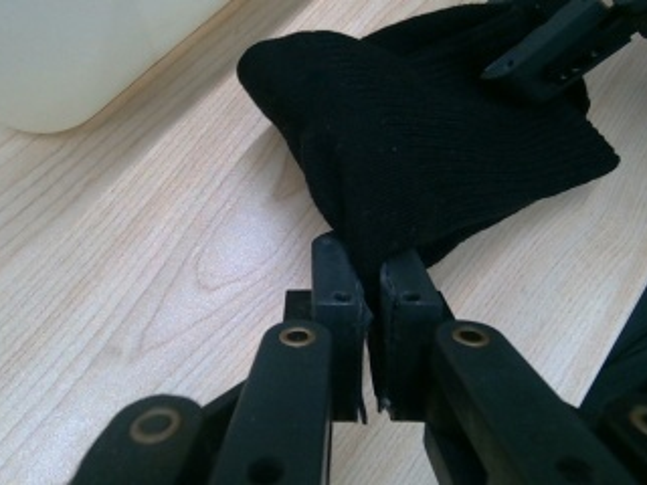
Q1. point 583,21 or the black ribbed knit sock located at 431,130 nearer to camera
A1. black ribbed knit sock located at 431,130

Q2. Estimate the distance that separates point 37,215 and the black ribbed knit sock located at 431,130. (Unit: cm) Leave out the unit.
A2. 13.8

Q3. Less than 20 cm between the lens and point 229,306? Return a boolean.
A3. True

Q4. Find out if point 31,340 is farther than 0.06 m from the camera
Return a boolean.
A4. True

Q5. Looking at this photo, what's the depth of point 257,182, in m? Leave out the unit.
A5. 0.165

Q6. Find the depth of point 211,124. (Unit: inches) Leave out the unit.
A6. 6.7

